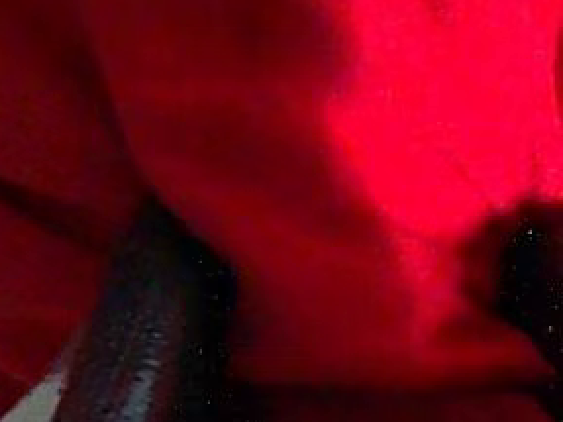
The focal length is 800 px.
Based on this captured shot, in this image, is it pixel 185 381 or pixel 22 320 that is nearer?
pixel 185 381

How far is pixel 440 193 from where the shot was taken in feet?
0.27

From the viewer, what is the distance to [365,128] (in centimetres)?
7.4

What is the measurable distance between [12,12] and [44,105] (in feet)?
0.04

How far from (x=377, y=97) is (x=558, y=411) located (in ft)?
0.13

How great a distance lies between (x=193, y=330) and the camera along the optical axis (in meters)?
0.07

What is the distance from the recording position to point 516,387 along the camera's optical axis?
88 millimetres

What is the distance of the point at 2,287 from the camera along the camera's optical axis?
97 millimetres

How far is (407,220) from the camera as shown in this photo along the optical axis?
0.264ft

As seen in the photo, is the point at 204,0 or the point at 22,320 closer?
the point at 204,0

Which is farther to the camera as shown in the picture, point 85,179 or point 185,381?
point 85,179

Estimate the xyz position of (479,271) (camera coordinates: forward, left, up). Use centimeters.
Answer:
(8.9, -2.2, -0.7)

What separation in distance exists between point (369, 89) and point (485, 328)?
0.106 ft

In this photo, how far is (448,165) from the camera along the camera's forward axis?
82mm

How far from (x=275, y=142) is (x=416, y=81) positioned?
15mm

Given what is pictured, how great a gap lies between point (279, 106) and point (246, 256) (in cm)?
1.6

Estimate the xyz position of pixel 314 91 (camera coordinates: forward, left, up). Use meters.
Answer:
(0.072, -0.003, 0.011)

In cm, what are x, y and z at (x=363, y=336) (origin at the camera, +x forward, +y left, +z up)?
(8.4, -0.9, -1.3)

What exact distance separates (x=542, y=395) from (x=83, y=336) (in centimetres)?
5.0

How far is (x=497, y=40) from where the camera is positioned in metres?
0.08

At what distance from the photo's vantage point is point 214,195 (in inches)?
3.09
